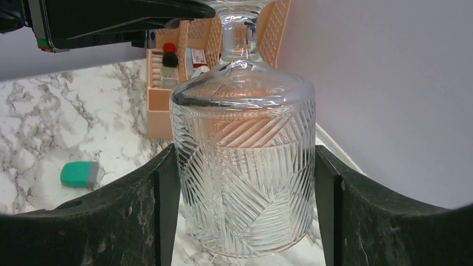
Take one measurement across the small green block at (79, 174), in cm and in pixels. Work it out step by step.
True size ≈ 4.5 cm
Opposite edges: (79, 161), (79, 187)
Size in the image = 187 − 161 = 26 px
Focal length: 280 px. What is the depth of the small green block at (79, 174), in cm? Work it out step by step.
Distance from the camera = focal length × true size / size in the image = 280 × 4.5 / 26 = 48.5 cm
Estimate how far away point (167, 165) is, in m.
0.11
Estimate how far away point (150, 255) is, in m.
0.09
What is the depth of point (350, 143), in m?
0.74
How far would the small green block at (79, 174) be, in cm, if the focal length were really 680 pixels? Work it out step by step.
Distance from the camera = focal length × true size / size in the image = 680 × 4.5 / 26 = 117.7 cm
